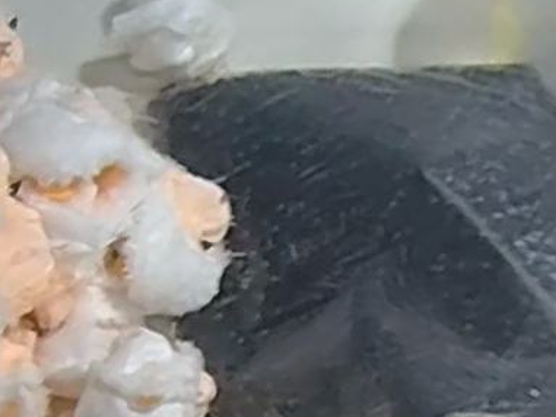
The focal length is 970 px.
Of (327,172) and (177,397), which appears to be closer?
(177,397)

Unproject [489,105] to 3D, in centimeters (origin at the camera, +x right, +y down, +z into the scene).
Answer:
(8.9, -4.3, 43.1)

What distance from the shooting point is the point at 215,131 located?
41.7 centimetres

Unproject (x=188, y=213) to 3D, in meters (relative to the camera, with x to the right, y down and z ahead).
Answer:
(-0.034, 0.002, 0.368)

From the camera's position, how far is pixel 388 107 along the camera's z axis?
0.42 metres

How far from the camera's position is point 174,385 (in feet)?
1.05

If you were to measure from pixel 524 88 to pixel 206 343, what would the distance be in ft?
0.61

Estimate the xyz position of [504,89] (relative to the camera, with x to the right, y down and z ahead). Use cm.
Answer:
(9.7, -5.1, 44.3)

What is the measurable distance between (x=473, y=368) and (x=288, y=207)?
0.10m

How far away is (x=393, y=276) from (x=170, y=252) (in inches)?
3.42

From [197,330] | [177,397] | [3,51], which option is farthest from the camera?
[3,51]

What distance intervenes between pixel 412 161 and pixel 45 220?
148 mm

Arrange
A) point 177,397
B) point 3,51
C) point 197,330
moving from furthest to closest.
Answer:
point 3,51 → point 197,330 → point 177,397

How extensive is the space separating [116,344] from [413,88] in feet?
0.60

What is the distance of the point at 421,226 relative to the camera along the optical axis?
0.39 m

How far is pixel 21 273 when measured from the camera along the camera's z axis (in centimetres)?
32.8

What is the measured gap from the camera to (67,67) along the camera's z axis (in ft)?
1.54

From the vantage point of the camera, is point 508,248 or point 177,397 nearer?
point 177,397

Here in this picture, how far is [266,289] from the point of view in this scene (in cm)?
37.6

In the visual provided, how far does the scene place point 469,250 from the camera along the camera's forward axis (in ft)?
1.27

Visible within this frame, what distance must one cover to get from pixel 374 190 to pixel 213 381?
0.10 meters

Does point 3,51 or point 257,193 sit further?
point 3,51

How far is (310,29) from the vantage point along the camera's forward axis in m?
0.51
